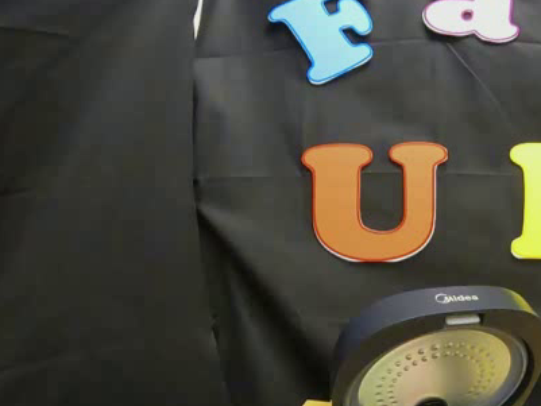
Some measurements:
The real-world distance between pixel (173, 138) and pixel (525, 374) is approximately 0.923 m.
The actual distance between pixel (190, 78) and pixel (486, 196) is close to 0.800 m.
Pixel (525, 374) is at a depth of 0.349 m.
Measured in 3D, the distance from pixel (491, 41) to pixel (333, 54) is 0.384 m.
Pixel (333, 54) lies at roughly 1.028 m from the camera.
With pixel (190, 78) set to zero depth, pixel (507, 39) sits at -0.204 m.
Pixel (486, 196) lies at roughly 0.874 m from the camera.
